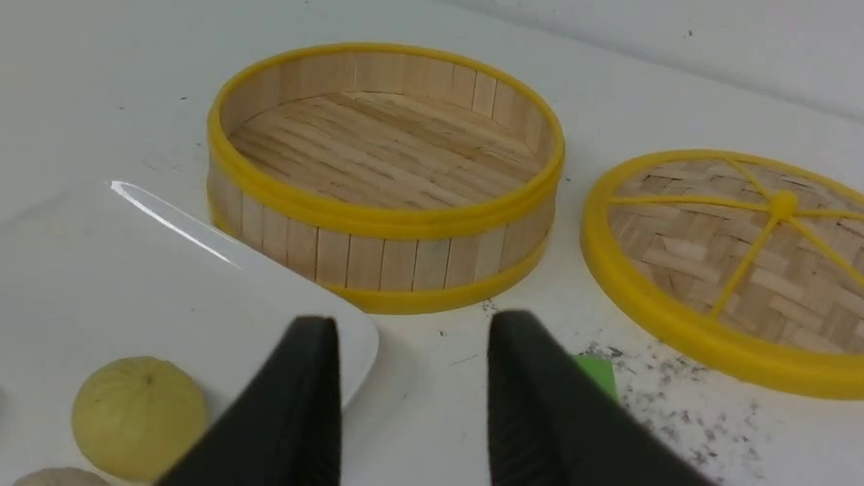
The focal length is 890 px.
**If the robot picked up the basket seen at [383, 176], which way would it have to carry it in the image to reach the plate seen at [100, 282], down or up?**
down

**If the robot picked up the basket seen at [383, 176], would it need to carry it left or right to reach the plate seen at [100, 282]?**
left

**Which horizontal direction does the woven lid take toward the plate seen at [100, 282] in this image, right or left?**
left

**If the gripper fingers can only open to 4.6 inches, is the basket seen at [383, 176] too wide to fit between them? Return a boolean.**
true

